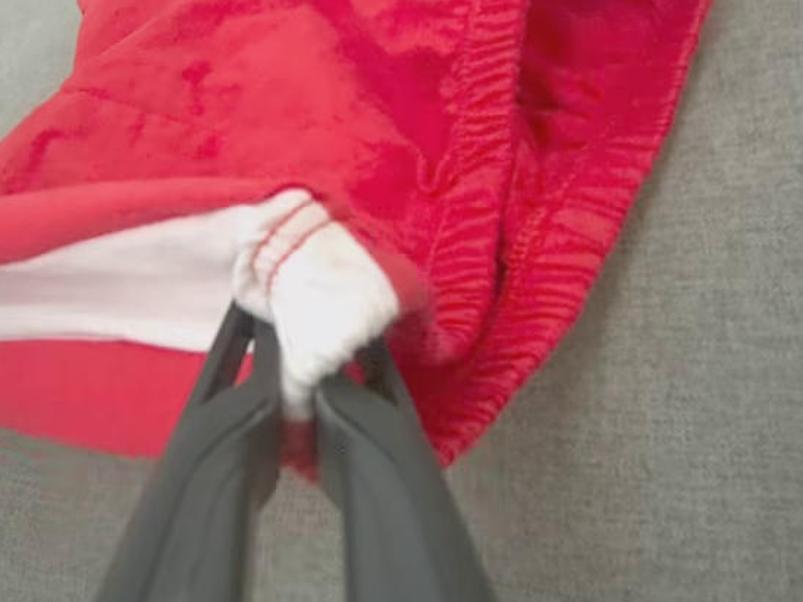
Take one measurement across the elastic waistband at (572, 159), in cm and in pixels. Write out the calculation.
Physical size ≈ 4.4 cm
Endpoints: (455, 120), (640, 182)
Size in pixels = √((640 - 455)² + (182 - 120)²) = 195 px
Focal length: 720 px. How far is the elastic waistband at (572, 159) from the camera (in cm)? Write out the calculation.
Depth = focal length · physical size / size in pixels = 720 · 4.4 / 195 = 16.2 cm
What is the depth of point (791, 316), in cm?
13.6
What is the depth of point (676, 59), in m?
0.17
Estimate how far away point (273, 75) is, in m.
0.23
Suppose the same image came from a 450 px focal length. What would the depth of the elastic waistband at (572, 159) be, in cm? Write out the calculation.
Depth = focal length · physical size / size in pixels = 450 · 4.4 / 195 = 10.2 cm
